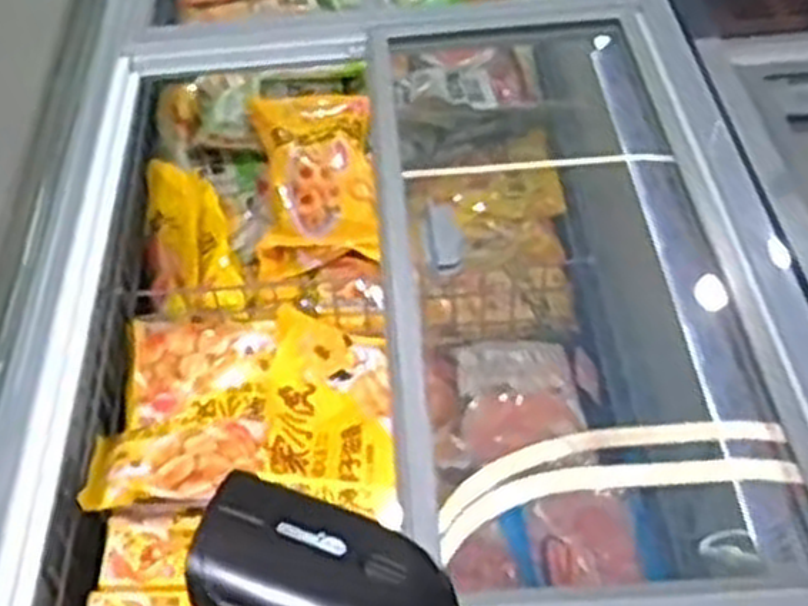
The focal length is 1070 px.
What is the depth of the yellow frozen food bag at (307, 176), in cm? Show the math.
Opposite edges: (295, 94), (302, 277)
True span ≈ 26.3 cm
Apparent span = sqrt((302 - 295)^2 + (277 - 94)^2) = 183 px
Distance from the camera = focal length * true span / apparent span = 1070 * 26.3 / 183 = 153.8 cm
